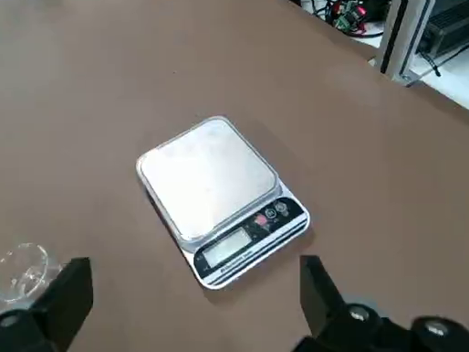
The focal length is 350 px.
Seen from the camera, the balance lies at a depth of 41.5 cm.
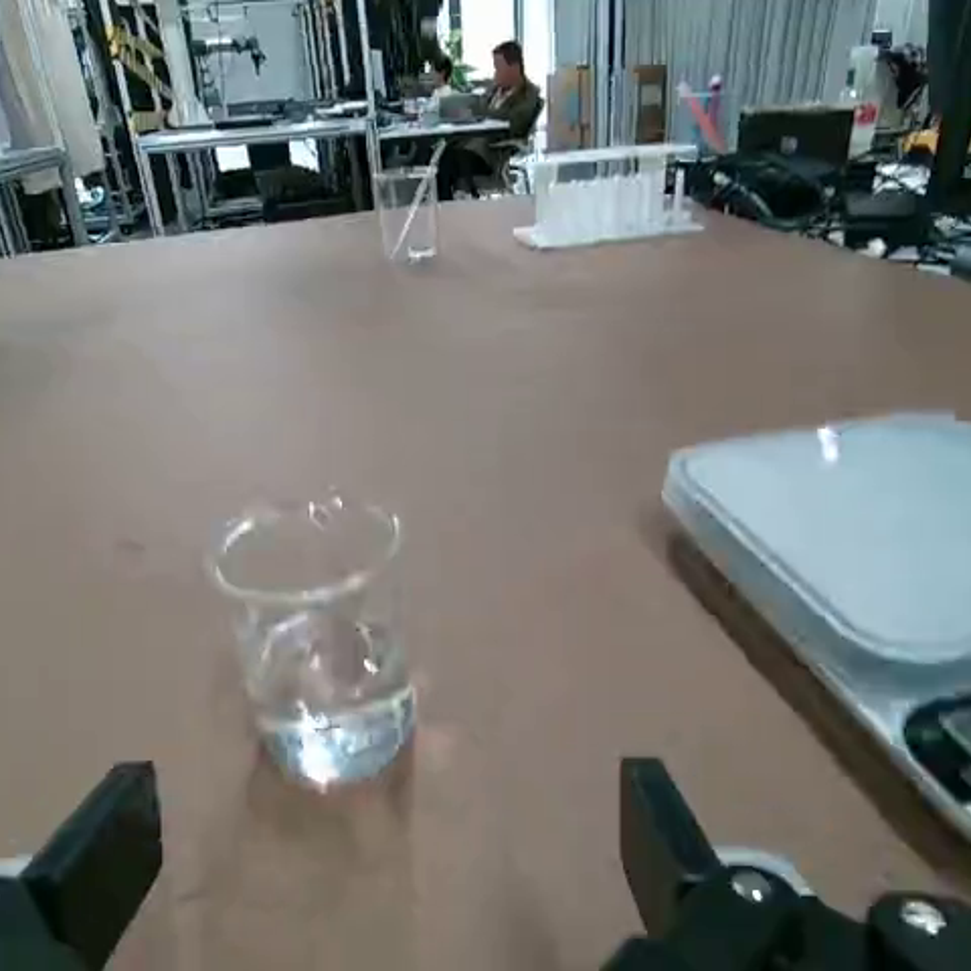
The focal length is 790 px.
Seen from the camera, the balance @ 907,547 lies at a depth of 26.7 cm.
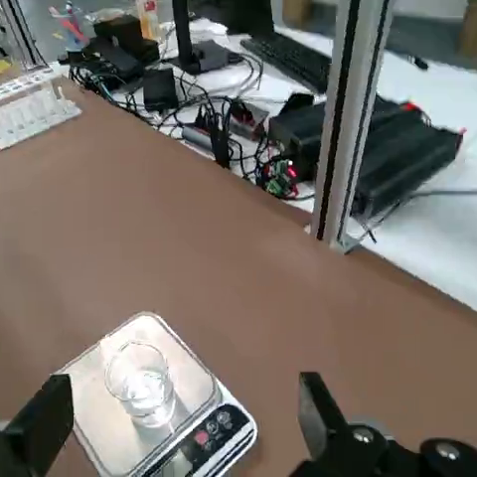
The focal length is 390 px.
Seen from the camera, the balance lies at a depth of 39.2 cm.
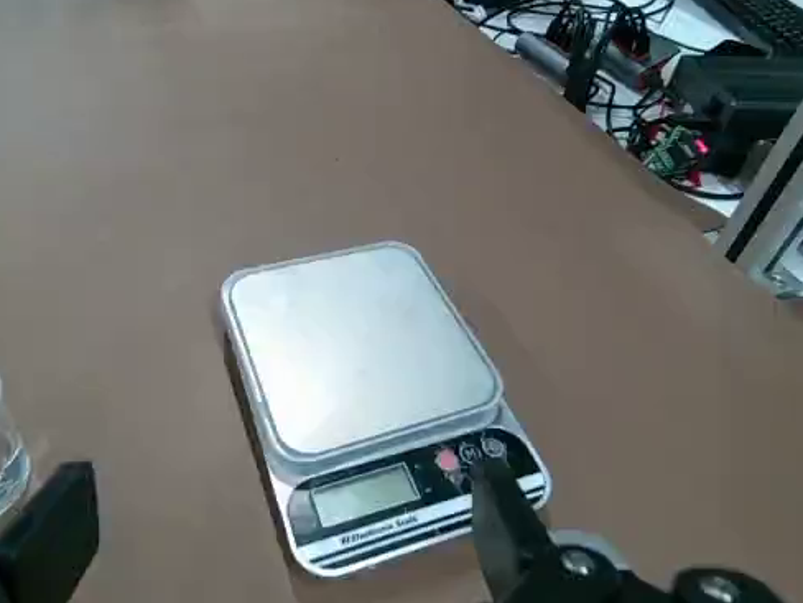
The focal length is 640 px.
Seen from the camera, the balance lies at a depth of 36.0 cm.
